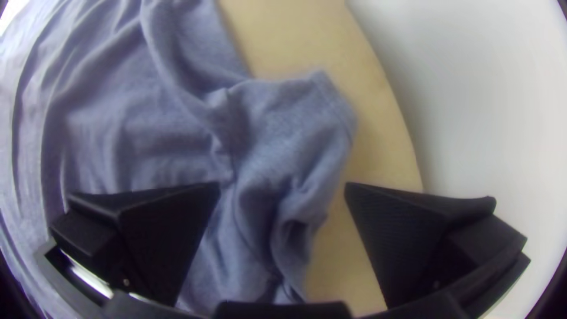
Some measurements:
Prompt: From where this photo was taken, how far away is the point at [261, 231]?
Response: 11.7 cm

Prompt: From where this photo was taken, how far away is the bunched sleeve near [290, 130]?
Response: 12.9 cm

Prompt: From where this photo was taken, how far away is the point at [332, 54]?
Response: 18.5 cm

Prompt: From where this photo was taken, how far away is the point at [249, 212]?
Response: 11.5 cm

